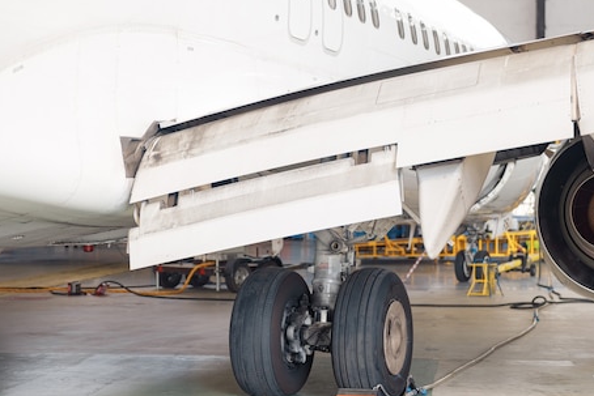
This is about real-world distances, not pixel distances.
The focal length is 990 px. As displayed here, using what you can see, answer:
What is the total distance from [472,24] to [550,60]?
314 inches

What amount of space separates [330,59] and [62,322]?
18.8 feet

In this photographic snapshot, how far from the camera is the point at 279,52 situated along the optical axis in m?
6.94

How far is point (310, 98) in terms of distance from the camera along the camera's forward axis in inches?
211

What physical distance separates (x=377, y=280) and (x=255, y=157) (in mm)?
1935

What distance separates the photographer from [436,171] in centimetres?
524

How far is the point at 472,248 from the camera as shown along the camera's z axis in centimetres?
1696

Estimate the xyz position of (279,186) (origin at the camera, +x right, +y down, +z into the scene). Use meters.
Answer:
(-0.09, -0.06, 5.28)

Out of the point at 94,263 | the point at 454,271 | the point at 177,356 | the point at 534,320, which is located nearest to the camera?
the point at 177,356

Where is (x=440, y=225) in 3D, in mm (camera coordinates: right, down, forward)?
(742, 142, 5115)

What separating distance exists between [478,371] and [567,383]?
2.59 ft

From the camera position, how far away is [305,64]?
7297 mm

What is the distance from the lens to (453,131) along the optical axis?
486cm

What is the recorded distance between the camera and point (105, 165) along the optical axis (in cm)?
536

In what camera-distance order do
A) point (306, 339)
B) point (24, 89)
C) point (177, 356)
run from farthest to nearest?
point (177, 356), point (306, 339), point (24, 89)

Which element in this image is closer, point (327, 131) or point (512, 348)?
point (327, 131)

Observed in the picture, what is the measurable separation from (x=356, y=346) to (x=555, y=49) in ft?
8.19

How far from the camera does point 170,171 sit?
5.35 m

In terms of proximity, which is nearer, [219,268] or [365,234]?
[365,234]

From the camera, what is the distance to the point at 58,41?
5103 millimetres

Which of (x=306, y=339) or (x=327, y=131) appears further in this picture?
(x=306, y=339)

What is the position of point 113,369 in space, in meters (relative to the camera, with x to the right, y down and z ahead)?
(-1.53, 1.42, 8.24)

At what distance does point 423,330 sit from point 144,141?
5.97 m
